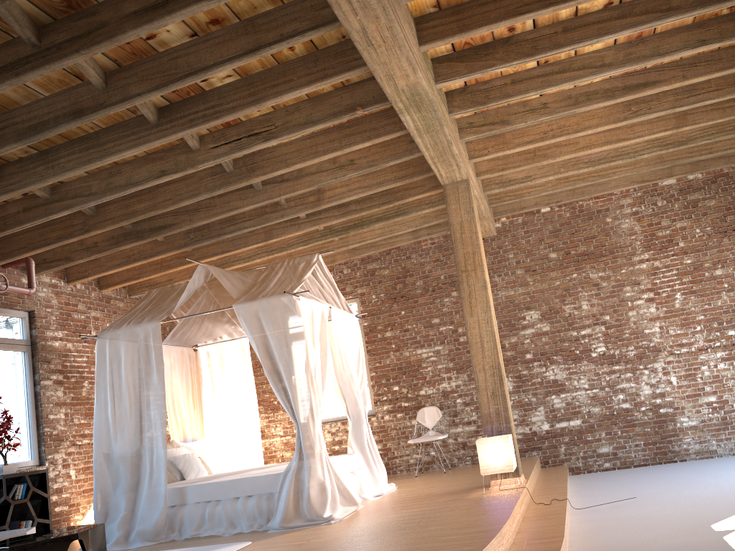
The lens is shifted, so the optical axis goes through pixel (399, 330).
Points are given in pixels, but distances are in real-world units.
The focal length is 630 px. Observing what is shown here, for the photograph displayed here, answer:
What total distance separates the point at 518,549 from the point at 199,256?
5769 mm

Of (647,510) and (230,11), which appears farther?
(647,510)

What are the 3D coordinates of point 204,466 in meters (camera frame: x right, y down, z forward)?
(-2.17, 1.53, 7.07)

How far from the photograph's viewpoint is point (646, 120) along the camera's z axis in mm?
6898

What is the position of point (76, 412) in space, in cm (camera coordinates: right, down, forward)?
(-395, 101, 776)

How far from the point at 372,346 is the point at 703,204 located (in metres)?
4.91

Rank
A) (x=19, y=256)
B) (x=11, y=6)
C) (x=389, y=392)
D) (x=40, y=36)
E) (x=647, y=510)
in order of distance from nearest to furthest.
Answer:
(x=11, y=6) < (x=40, y=36) < (x=647, y=510) < (x=19, y=256) < (x=389, y=392)

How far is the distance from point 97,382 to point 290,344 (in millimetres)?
2072

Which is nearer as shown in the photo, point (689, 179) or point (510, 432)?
point (510, 432)

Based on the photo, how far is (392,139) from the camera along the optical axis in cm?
639

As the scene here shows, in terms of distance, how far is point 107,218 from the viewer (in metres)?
6.50

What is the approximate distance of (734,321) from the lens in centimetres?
815

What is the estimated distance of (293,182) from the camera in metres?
6.63

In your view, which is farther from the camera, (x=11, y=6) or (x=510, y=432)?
(x=510, y=432)

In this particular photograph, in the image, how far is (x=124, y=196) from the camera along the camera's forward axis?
647 cm

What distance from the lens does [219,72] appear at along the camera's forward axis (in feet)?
14.1

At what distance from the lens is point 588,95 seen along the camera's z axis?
592 cm

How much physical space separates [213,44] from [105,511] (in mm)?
4452

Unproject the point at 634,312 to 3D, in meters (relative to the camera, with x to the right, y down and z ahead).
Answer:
(3.16, -0.24, 8.48)

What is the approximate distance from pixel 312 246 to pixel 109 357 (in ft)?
11.6

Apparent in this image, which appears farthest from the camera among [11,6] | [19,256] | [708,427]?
[708,427]

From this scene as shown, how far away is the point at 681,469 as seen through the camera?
7.54m

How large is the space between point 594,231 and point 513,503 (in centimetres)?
487
